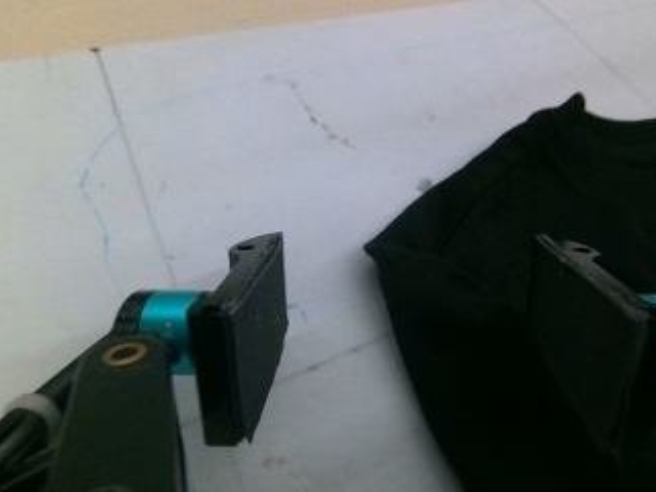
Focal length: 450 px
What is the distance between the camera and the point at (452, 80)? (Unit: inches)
~6.7 inches
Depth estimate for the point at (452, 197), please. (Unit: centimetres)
~12.6 centimetres
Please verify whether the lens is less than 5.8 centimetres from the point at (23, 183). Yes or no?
no
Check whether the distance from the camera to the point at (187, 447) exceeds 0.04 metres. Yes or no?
yes
